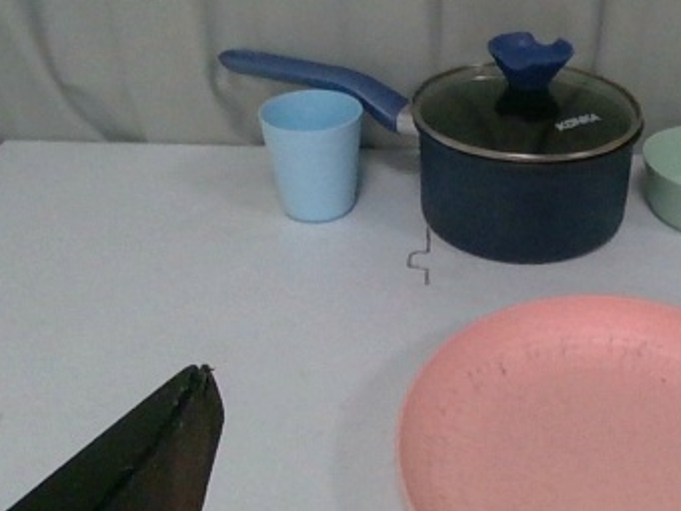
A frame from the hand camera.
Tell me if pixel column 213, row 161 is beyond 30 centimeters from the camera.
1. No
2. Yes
2. Yes
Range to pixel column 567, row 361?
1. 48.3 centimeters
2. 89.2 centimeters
1. 48.3 centimeters
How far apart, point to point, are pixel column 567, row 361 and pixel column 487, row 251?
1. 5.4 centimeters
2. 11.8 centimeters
2. 11.8 centimeters
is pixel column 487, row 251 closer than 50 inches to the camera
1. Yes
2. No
1. Yes
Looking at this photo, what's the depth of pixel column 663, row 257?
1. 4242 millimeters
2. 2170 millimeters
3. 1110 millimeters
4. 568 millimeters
4. 568 millimeters
